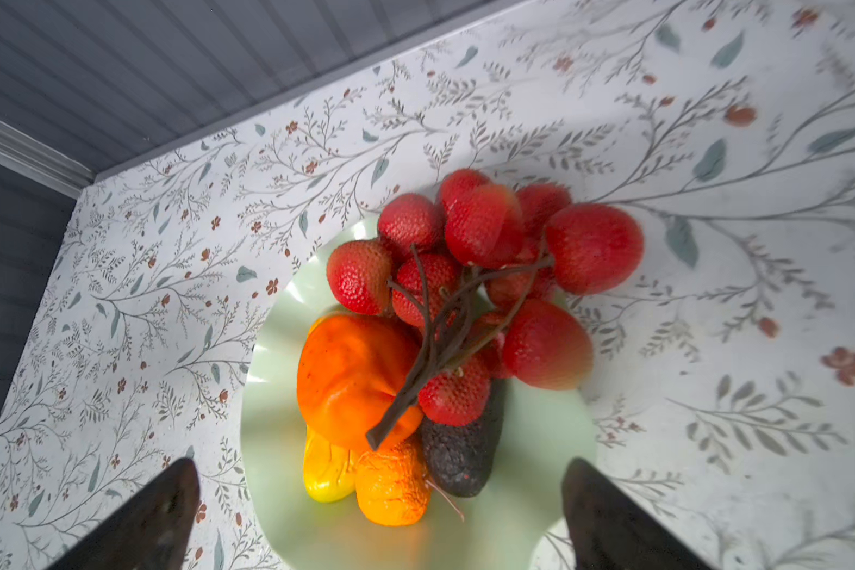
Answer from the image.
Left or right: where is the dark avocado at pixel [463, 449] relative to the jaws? right
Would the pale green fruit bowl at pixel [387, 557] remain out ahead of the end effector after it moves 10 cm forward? nope
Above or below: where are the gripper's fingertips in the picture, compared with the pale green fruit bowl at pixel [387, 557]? above
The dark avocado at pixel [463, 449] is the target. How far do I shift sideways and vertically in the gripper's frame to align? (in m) right: 0.047 m; down: 0.088 m
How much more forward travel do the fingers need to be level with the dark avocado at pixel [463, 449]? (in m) roughly 0.078 m
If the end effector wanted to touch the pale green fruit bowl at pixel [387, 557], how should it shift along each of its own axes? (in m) right: 0.005 m; down: 0.145 m; forward: 0.057 m
